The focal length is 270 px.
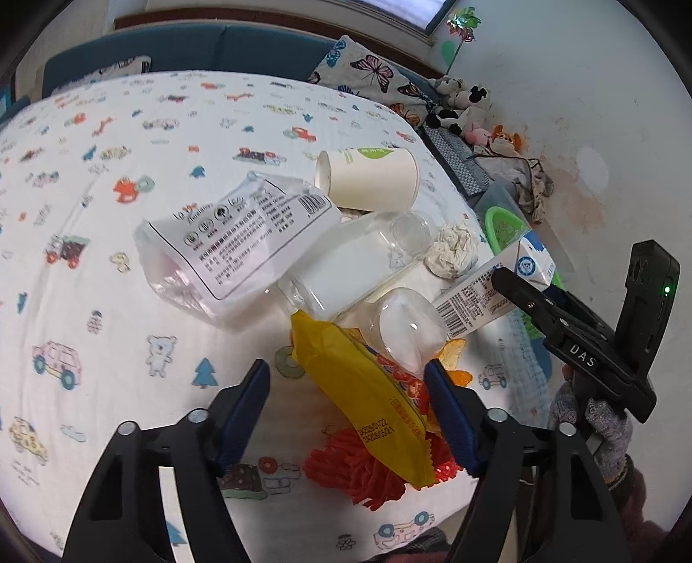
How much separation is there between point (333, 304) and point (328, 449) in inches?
4.12

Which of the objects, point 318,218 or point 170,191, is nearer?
point 318,218

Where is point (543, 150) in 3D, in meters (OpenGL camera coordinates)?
(0.889, 0.644, -0.810)

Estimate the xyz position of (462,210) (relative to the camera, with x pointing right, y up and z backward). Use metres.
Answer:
(0.178, 0.128, -0.364)

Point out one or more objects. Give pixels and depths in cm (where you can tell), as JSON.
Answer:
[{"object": "yellow snack wrapper", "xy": [363, 390], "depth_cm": 10.4}, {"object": "table", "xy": [108, 208]}]

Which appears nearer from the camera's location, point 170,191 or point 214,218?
point 214,218

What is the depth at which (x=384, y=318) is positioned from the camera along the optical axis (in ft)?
0.527

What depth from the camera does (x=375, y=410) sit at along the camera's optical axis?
0.102 metres

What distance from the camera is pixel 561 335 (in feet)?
0.391

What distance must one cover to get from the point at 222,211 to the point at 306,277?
0.296 ft

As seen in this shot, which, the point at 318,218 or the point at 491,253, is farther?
the point at 491,253

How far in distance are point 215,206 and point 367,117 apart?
0.443m

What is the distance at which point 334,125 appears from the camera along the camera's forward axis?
1.156 feet

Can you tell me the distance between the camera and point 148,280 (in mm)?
116

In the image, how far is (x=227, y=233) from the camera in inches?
5.07

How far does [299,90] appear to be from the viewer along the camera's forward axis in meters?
0.393

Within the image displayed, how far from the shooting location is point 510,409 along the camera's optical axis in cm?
22.4

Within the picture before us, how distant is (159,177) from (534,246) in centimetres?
32.9
